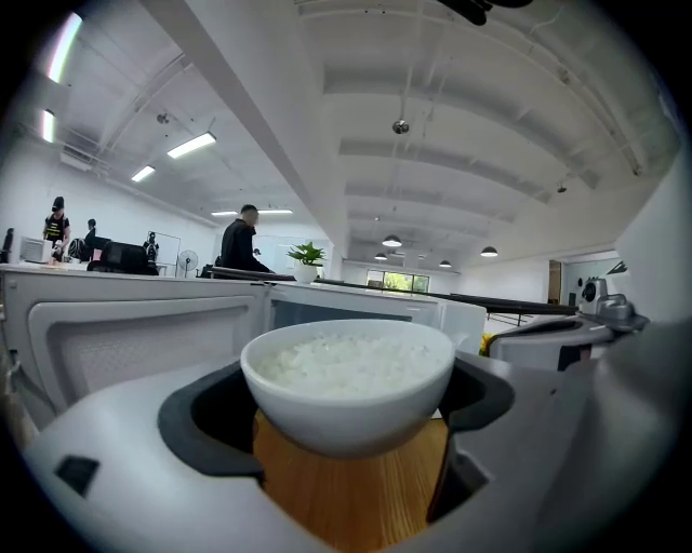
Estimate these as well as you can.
<question>How far is the white microwave at (367, 306) from where the picture was taken?</question>
<answer>The depth of the white microwave at (367, 306) is 293 millimeters.</answer>
